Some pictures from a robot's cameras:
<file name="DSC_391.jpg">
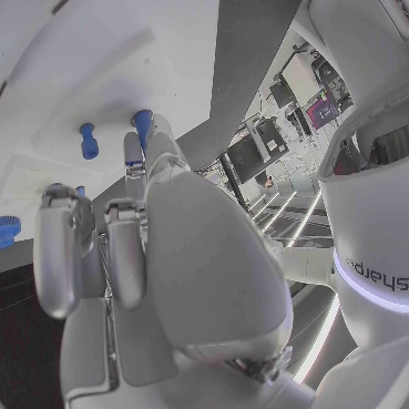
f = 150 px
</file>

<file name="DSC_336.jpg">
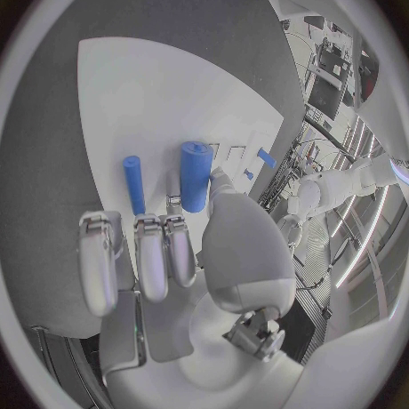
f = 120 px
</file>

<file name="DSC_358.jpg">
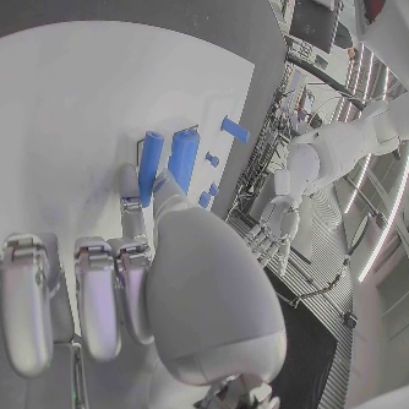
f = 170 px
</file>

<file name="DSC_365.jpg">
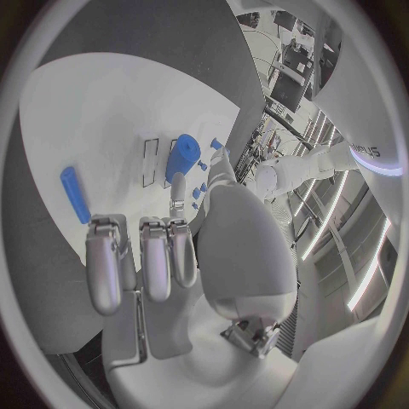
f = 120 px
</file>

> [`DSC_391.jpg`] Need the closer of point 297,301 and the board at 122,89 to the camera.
the board at 122,89
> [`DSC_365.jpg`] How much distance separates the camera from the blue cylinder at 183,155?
12.8 cm
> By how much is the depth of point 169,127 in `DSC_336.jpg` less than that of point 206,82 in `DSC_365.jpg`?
3.9 cm
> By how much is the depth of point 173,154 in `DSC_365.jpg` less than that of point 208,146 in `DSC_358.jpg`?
10.9 cm
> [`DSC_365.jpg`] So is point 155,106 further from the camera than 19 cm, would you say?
no
